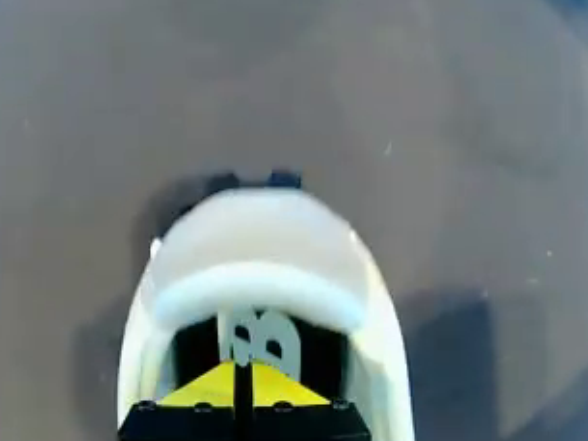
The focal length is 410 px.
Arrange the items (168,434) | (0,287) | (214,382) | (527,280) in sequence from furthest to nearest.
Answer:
1. (527,280)
2. (0,287)
3. (214,382)
4. (168,434)

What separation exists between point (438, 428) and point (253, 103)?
0.20 m

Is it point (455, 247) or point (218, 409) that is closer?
point (218, 409)

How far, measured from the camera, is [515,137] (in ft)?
0.69

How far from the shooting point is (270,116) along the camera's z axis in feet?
0.65

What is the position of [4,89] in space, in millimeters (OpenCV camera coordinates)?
(-166, -76, 184)

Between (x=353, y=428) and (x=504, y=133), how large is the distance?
193 mm

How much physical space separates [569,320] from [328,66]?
20.9 cm

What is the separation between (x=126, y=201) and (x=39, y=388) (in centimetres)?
11.3

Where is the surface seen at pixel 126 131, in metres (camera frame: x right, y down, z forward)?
(-0.084, -0.045, 0.189)

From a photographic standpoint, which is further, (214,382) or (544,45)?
(544,45)

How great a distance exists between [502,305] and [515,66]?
0.474ft

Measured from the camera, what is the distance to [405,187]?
20.1 centimetres

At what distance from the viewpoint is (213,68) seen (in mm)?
197

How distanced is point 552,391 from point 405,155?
0.17 m

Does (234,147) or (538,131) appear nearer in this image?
(234,147)

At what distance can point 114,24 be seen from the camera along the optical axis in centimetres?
19.4

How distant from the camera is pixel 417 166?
203 mm

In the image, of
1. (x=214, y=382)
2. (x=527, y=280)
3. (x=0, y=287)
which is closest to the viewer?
(x=214, y=382)

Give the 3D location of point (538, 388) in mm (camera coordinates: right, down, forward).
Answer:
(151, 101, 200)

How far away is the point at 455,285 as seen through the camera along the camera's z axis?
0.20 m

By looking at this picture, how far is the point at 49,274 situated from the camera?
179 mm

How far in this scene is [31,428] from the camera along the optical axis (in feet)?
0.55
